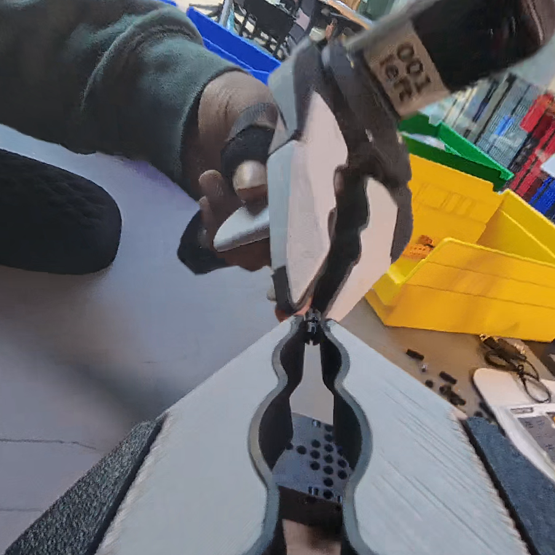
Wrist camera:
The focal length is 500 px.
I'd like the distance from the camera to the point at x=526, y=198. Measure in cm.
495.6 cm
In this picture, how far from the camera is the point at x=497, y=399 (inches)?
16.1 in
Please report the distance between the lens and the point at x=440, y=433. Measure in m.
0.086 m
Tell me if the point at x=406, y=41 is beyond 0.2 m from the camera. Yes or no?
Yes
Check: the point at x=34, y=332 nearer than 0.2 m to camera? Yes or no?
No
